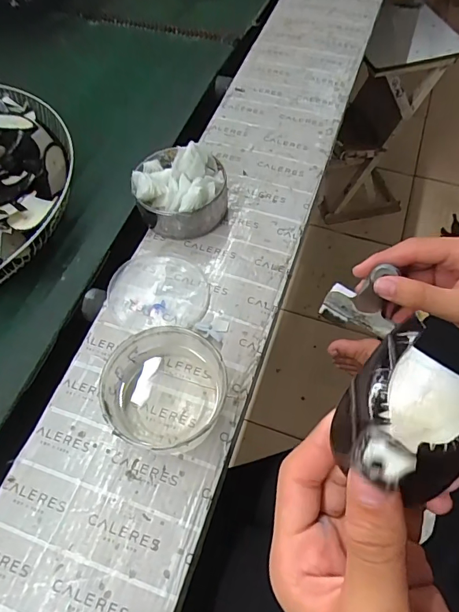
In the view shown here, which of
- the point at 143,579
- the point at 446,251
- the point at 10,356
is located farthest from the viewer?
the point at 10,356

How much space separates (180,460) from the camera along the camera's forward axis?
429 mm

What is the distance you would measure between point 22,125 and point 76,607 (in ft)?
1.89

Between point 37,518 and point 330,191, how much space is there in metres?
1.74

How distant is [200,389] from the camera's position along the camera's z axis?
45.7cm

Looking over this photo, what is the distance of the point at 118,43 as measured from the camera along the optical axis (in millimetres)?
889

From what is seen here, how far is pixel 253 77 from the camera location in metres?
0.77

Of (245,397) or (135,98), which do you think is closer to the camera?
(245,397)

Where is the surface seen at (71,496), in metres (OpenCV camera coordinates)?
(-0.150, 0.182, 0.415)

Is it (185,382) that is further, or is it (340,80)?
(340,80)

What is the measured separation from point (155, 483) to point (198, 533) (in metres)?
0.06

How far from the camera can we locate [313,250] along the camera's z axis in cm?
164.2

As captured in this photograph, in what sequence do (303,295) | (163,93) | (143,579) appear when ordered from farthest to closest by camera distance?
(303,295) > (163,93) > (143,579)

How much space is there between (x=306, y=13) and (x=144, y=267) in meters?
0.71

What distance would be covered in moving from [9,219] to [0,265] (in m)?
0.06

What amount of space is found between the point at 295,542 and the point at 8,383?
0.42 m

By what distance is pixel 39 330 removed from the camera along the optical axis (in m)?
0.53

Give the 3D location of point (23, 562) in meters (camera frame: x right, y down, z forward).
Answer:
(-0.184, 0.229, 0.388)

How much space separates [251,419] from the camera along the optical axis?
130.5 cm

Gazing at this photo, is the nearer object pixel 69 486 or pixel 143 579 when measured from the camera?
pixel 143 579

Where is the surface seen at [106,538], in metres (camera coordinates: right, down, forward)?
(-0.112, 0.211, 0.396)

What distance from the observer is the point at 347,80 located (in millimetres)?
751

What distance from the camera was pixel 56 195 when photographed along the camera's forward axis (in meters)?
0.56
